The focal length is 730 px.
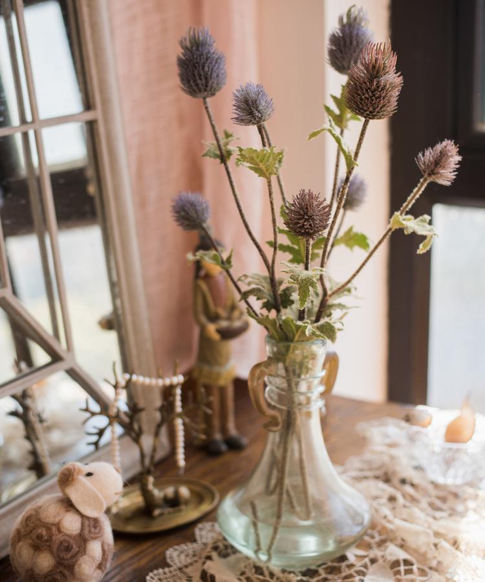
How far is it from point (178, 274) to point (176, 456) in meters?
0.35

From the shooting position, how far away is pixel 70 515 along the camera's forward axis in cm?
78

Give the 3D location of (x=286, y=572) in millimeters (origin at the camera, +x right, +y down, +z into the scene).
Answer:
(52, 329, 854)

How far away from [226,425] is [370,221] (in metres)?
0.49

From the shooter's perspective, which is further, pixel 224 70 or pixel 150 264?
pixel 150 264

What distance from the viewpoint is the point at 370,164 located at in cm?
138

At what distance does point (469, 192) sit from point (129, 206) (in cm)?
66

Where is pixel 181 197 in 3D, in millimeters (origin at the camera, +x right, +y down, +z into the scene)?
(-71, -108, 845)

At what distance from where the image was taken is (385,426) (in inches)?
45.9

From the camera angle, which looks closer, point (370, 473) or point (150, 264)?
point (370, 473)

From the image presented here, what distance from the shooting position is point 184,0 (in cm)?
124

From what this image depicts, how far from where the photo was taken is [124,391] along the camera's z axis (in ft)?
3.53

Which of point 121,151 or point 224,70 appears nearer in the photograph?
point 224,70

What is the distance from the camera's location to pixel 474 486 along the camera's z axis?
1.02 meters

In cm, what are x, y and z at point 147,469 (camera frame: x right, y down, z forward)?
(-13, 24, 98)

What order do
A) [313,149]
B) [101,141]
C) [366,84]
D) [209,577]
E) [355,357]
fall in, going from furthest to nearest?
[355,357], [313,149], [101,141], [209,577], [366,84]

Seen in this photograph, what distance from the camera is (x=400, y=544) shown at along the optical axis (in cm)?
90

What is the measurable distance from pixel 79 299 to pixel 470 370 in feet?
2.86

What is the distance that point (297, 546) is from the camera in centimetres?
85

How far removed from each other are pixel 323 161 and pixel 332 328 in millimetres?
499

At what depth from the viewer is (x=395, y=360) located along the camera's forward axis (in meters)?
1.57

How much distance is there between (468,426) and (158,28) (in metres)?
0.80

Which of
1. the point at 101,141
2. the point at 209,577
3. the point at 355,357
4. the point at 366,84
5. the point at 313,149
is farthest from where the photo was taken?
the point at 355,357
